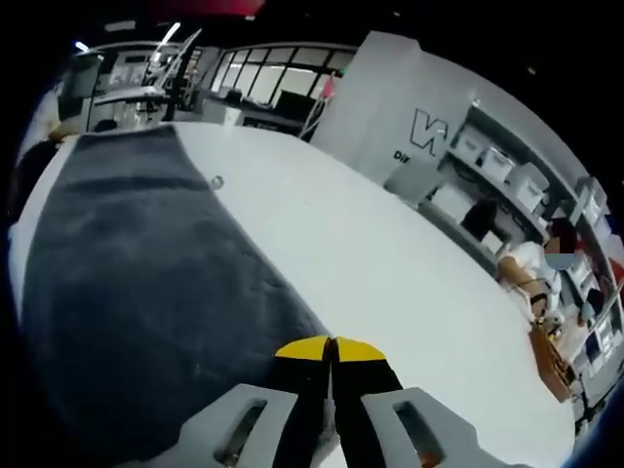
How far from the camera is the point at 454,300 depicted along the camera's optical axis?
35.3cm

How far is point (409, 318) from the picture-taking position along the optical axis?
25.5cm

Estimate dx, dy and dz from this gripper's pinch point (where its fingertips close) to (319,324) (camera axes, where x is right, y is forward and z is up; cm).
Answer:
(-1.4, 6.1, -2.2)

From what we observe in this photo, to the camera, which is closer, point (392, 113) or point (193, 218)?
point (193, 218)

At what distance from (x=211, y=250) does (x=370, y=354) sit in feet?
0.621

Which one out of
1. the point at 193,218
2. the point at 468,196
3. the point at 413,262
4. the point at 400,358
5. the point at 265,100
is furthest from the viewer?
the point at 265,100

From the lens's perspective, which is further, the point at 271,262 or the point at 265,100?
the point at 265,100

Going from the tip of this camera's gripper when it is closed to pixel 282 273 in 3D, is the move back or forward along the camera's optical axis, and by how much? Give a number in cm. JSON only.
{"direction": "forward", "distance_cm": 9.8}

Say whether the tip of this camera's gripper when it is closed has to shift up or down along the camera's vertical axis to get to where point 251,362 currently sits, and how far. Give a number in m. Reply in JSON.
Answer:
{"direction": "down", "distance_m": 0.035}

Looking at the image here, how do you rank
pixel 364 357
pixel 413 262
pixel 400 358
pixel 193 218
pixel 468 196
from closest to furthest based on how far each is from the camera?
pixel 364 357
pixel 400 358
pixel 193 218
pixel 413 262
pixel 468 196

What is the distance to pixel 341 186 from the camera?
60.7 centimetres

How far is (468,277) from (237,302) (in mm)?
613

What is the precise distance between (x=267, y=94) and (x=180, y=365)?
517.0 cm

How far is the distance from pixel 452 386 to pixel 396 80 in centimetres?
295.8

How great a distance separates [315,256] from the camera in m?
0.277

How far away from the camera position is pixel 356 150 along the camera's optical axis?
2.504 m

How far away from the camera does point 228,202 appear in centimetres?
28.9

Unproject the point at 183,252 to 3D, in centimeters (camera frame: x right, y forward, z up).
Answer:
(-14.4, 18.1, -0.9)

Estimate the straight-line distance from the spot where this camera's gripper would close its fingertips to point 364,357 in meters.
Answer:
0.047

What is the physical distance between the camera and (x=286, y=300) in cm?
19.4

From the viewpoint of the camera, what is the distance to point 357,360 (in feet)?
0.261

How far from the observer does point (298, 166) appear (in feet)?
1.957

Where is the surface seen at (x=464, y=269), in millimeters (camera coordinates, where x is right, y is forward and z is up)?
(449, 544, -82)

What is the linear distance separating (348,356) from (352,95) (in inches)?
117.75

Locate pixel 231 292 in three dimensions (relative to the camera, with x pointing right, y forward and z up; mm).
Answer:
(-84, 175, -45)

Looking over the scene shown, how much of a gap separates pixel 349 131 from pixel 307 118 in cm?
61.8

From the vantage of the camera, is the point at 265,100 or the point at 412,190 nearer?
the point at 412,190
